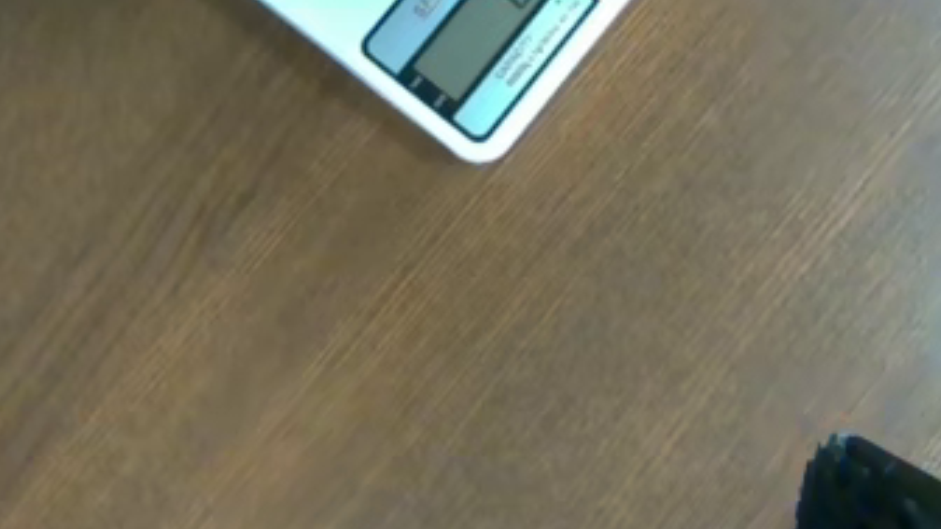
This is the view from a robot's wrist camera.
Question: How far must I push the gripper forward so the fingertips line up with the display near (488,18) (centimeters)? A rough figure will do.
Answer: about 24 centimetres

Question: How much lateral travel brings the tool tip in line with the display near (488,18) (centimeters)? A rough figure will do.
Answer: 3 centimetres to the right

